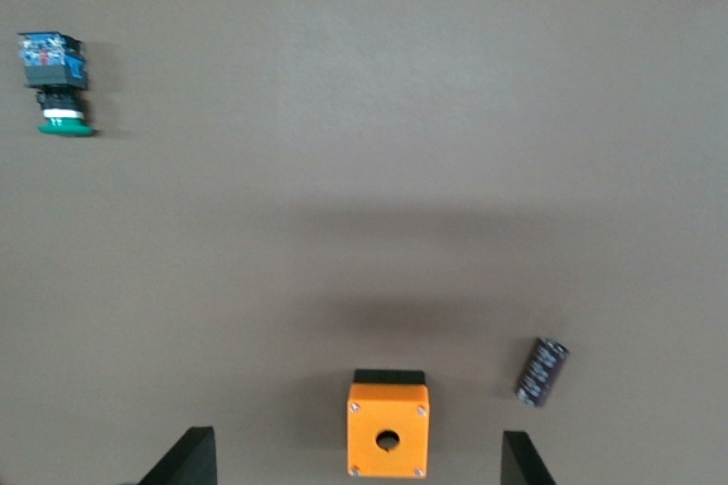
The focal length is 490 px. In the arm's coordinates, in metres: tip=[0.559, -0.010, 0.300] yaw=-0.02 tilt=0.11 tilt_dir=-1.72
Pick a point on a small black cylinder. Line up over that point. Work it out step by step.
Small black cylinder: pixel (543, 370)
Where the gripper would land: (385, 257)
Offset right in the image ≈ 0.149 m
Offset up in the image ≈ -0.109 m
Image right, in the arm's axes = (cos(yaw), sin(yaw)) = (cos(-0.02), sin(-0.02)) = (1.000, -0.020)
Image up, in the arm's axes = (-sin(yaw), cos(yaw)) = (0.020, 1.000)
Move = offset right * image right + offset up * image up = 0.149 * (1.000, -0.020) + (-0.109) * (0.020, 1.000) = (0.147, -0.112) m
Target = tip + move = (0.559, -0.010) + (0.147, -0.112) = (0.706, -0.122) m
Length of the move = sqrt(0.147^2 + (-0.112)^2) = 0.185 m
Lined up to begin with (within 0.02 m)? 0.185 >= 0.02, so no
